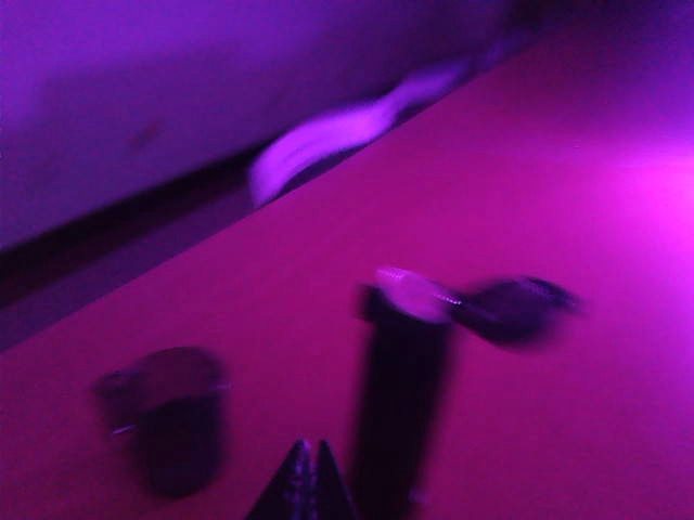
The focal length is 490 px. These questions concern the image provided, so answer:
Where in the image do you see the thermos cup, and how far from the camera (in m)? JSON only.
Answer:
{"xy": [401, 402], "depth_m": 0.328}

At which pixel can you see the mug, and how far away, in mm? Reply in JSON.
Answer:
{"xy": [175, 416], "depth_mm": 361}

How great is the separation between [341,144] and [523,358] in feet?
2.583

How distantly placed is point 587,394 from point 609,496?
124 millimetres

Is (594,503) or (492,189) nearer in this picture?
(594,503)

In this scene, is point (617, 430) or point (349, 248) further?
point (349, 248)

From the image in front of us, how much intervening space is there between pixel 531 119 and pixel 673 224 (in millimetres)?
676

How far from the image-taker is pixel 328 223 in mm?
853

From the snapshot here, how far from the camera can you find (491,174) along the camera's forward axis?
1.086 metres

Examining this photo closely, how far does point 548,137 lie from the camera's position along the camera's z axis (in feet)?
4.406

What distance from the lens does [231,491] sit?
0.418 meters

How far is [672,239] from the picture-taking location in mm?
861

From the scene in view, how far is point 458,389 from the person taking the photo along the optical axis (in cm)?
53.4

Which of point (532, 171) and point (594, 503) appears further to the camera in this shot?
point (532, 171)

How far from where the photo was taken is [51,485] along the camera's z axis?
0.412 meters

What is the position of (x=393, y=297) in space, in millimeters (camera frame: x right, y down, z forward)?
(25, 25, 313)

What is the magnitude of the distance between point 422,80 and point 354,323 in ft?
4.035

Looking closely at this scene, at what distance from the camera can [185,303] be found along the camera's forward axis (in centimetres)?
63.8

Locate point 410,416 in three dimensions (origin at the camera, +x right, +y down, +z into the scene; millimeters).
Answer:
(39, 107, 335)
